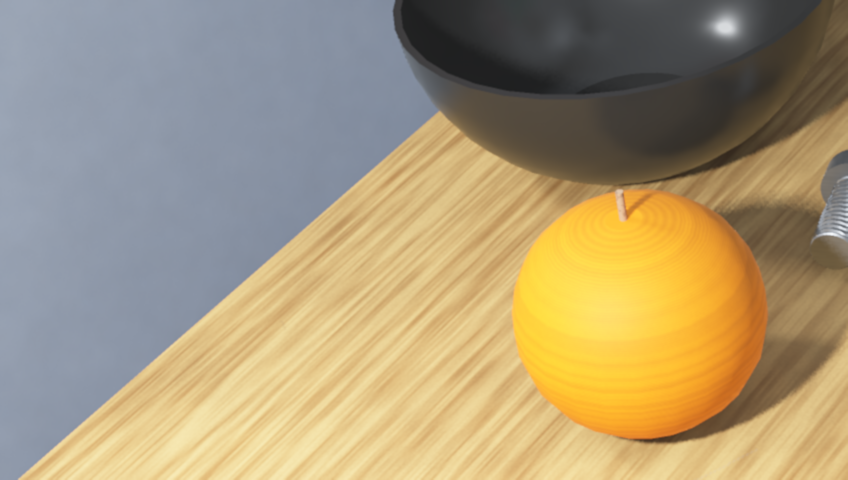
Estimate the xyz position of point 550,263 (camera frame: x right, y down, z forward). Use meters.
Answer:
(0.039, 0.007, 0.681)

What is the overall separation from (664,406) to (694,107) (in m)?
0.13

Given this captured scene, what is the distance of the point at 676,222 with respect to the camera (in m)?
0.68

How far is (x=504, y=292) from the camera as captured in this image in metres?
0.79

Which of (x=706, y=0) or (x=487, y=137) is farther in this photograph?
(x=706, y=0)

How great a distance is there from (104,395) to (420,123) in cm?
30.4

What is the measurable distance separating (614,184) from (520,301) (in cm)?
13.4

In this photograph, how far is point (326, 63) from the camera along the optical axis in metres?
1.37

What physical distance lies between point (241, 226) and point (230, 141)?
5.6cm

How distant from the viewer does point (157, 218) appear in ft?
4.21

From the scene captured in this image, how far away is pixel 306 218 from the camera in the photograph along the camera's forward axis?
139.2 centimetres

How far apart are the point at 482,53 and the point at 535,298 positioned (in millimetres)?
213

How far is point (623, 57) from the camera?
88.7 centimetres

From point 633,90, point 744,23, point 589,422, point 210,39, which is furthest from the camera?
point 210,39

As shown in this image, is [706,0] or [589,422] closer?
[589,422]

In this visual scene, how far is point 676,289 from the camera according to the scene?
0.67m

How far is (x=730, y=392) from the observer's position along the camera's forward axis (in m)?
0.68

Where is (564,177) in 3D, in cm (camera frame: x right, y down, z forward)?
(5.0, -2.2, 80.4)

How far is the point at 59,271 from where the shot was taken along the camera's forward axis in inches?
48.48

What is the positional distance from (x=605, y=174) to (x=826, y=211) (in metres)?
0.08

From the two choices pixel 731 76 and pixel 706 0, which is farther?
pixel 706 0

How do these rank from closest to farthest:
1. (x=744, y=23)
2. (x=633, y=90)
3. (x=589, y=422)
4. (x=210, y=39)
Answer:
(x=589, y=422), (x=633, y=90), (x=744, y=23), (x=210, y=39)

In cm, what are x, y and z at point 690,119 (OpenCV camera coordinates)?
(9.1, -4.1, 76.5)
